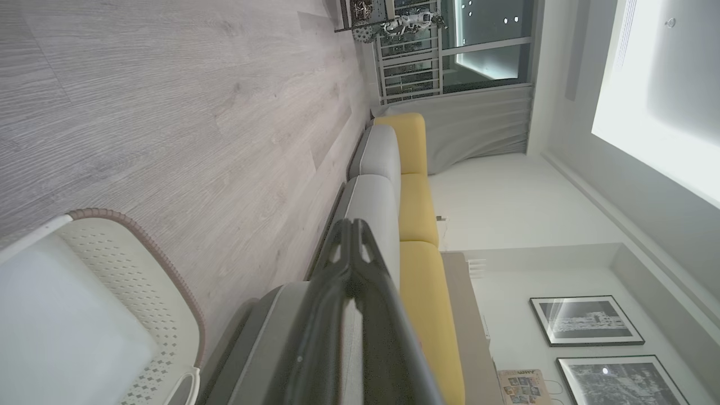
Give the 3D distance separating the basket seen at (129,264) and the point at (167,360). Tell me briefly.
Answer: About 0.6 feet apart.
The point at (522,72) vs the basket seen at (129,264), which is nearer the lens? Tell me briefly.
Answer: The basket seen at (129,264) is closer.
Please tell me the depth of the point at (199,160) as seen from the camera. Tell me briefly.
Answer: Roughly 2.2 feet from the viewpoint.
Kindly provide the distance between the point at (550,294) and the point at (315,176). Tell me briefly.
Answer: approx 7.4 feet
